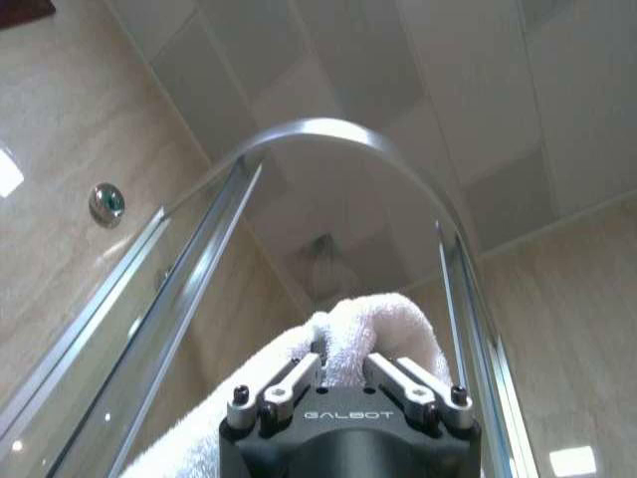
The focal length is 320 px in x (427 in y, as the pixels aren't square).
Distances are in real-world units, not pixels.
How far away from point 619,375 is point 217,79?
4.795 ft

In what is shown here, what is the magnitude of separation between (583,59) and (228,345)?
4.580 feet

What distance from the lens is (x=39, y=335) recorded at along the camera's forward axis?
73.9 centimetres

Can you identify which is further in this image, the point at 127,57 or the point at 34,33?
the point at 127,57

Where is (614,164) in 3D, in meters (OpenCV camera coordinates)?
(1.040, -0.210, 1.150)

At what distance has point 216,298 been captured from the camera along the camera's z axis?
1243 millimetres

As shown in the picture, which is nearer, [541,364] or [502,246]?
[541,364]

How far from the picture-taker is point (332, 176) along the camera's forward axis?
4.336ft

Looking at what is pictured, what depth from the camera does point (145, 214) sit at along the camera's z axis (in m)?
1.075

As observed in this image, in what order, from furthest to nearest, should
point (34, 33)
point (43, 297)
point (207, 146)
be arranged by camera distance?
point (207, 146), point (34, 33), point (43, 297)

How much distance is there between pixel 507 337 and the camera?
1.146 meters

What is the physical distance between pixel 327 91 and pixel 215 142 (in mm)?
509

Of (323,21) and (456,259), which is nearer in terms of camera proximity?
(456,259)

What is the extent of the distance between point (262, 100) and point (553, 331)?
1.184 metres

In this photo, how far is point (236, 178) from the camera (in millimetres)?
880

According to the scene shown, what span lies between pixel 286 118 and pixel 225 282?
0.544 metres

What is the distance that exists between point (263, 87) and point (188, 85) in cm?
30.3

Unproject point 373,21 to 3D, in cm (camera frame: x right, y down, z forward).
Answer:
(16.7, -54.2, 105.2)

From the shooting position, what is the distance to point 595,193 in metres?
1.208

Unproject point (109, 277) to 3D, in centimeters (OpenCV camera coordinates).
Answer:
(-58.0, 6.9, 88.1)

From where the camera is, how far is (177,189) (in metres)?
1.225

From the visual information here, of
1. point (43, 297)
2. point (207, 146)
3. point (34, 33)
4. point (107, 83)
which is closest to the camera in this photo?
point (43, 297)

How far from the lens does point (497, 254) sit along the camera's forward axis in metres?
1.384
